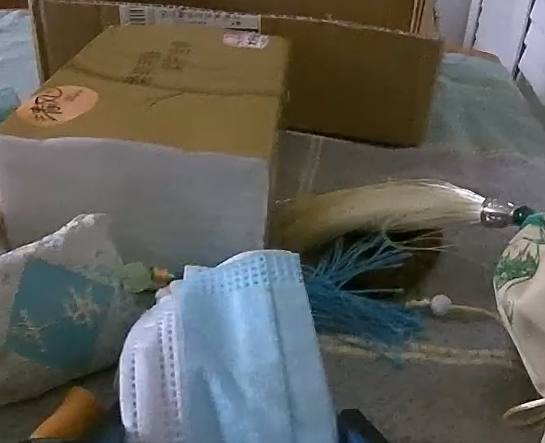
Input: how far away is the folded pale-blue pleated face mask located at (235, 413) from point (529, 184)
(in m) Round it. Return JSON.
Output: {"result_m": 0.22}
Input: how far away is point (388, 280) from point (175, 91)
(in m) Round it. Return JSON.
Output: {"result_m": 0.10}
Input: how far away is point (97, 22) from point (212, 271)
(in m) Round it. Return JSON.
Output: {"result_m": 0.20}
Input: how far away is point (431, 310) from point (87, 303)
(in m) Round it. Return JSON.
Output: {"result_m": 0.12}
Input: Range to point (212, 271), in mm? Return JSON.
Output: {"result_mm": 165}
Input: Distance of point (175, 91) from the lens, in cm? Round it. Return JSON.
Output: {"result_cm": 22}
